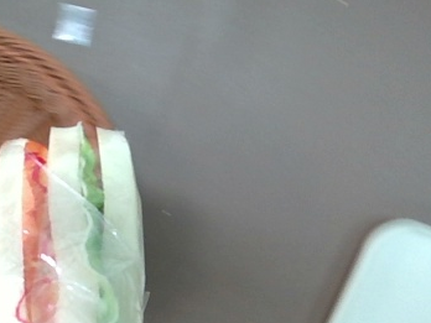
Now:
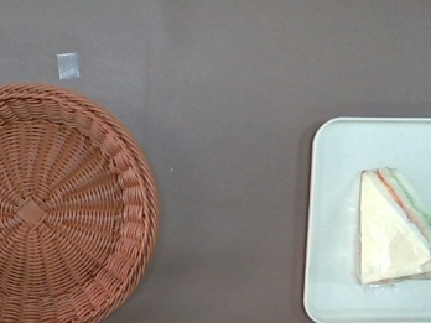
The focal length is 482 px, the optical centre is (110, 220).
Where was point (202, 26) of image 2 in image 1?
[277, 33]
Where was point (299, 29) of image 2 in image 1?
[408, 83]
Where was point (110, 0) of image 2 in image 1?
out of view
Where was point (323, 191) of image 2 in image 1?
[354, 309]
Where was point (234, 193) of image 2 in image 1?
[237, 272]
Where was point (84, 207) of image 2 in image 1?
hidden
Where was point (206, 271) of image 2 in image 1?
out of view
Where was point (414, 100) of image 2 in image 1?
out of view
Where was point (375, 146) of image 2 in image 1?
out of view
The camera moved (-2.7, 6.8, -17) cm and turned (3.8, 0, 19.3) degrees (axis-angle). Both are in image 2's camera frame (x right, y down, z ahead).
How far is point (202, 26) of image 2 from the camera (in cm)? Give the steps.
In image 1: (277, 33)
Lens distortion: small
With the camera's turn undone = (277, 33) rotated by (-3.8, 0, -19.3) degrees = (209, 25)
Disparity in x = 209 − 202 = 7 px, too small to triangulate
Estimated depth ≈ 57.3 cm
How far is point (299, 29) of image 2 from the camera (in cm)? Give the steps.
In image 1: (408, 83)
Lens distortion: small
With the camera's turn undone = (408, 83) rotated by (-3.8, 0, -19.3) degrees = (346, 28)
Disparity in x = 346 − 299 = 47 px
Pixels from centre = 346 − 110 = 236 px
Depth = (focal length × move right − pixels from centre × move ahead) ÷ disparity = (482 × (-2.7) − 236 × (-17)) ÷ 47 = (-1301.4 − (-4012)) ÷ 47 = 2710.6 ÷ 47 = 57.7 cm
